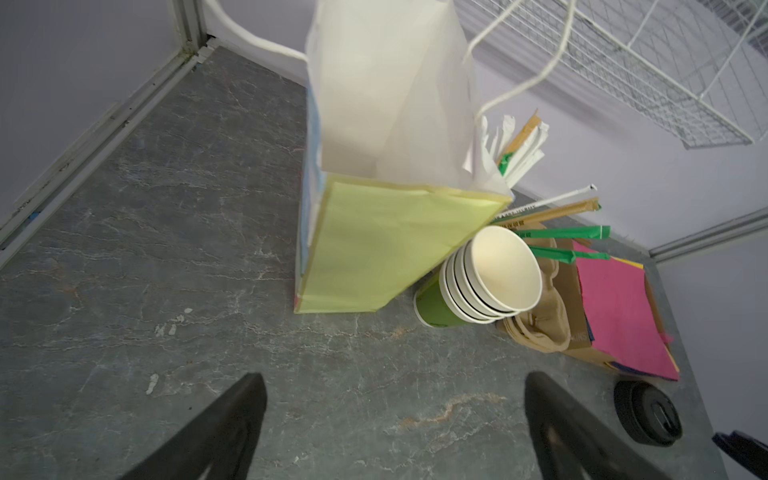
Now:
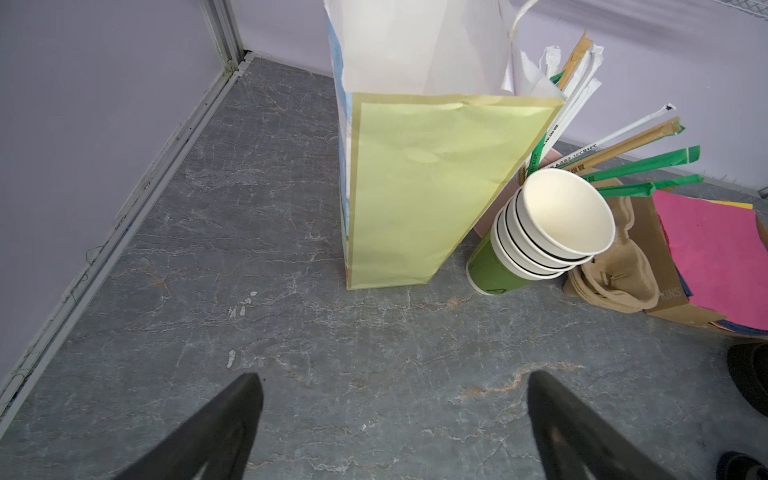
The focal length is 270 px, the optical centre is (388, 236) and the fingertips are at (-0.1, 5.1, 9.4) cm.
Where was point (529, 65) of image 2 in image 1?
[486, 156]
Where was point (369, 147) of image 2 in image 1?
[337, 212]
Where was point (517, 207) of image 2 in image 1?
[465, 257]
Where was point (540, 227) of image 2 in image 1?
[482, 281]
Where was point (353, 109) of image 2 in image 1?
[326, 185]
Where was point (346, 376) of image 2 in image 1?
[283, 405]
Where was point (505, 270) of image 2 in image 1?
[449, 310]
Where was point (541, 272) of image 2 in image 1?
[478, 317]
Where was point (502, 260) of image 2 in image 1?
[447, 301]
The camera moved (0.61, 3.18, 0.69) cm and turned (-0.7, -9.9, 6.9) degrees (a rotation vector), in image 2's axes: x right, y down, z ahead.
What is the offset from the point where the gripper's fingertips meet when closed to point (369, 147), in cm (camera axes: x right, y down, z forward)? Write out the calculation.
In image 1: (337, 212)
Lens distortion: small
Corrected for the turn = (337, 212) rotated by (0.7, 9.9, -6.9) degrees = (381, 213)
Disparity in y = 213 - 147 = 66 px
Pixels from centre = 213 - 236 = -23 px
Depth = (focal length * move down - pixels from centre * move ahead) / disparity = (270 * 3.18 - (-23) * 0.69) / 66 = (858.6 - (-15.87)) / 66 = 874.47 / 66 = 13.2 cm
Right of the camera ~ -0.9 cm
Down from the camera ~ -4.1 cm
From the fingertips = (right, down, depth) - fingertips = (-0.9, -4.1, 13.2) - (-0.1, 5.1, 9.4) = (-0.8, -9.2, 3.8) cm
Between the fingers? no
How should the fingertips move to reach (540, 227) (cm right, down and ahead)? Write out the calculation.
In image 1: (482, 281)
Lens distortion: small, but non-square pixels can throw off triangulation
Estimated depth ~ 23.3 cm
Right of the camera = (x - centre x) * depth / focal length = (540 - 388) * 23.3 / 270 = 13.1 cm
Down from the camera = (y - centre y) * depth / focal length = (227 - 236) * 23.3 / 270 = -0.8 cm
From the fingertips = (right, down, depth) - fingertips = (13.1, -0.8, 23.3) - (-0.1, 5.1, 9.4) = (13.2, -5.9, 13.9) cm
Between the fingers? no
